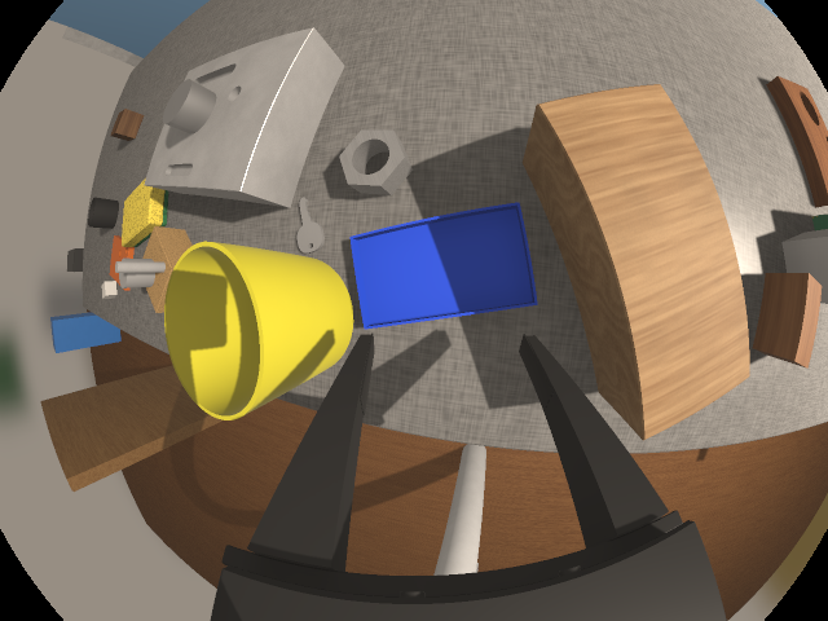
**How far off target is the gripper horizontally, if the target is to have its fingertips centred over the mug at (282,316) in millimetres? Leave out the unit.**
114

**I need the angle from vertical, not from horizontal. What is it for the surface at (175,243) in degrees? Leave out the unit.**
0

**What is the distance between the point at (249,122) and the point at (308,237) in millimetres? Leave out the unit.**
95

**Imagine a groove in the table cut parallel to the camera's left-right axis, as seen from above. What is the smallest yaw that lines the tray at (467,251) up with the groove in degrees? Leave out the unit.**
9

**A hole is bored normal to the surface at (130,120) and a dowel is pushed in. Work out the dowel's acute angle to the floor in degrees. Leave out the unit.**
1

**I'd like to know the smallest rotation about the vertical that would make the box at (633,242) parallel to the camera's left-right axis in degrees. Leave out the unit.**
70

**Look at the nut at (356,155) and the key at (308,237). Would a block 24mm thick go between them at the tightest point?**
Yep.

